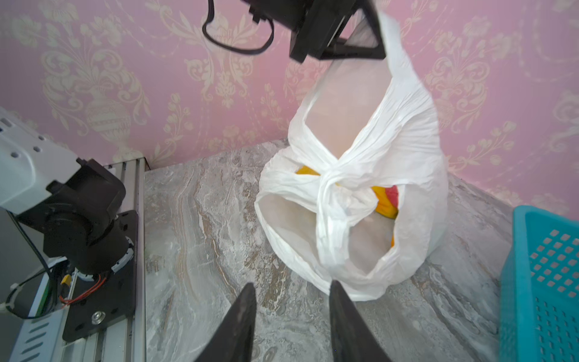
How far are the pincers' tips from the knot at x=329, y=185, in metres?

0.107 metres.

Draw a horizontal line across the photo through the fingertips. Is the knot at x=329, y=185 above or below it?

Above.

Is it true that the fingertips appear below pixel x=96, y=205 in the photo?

Yes.

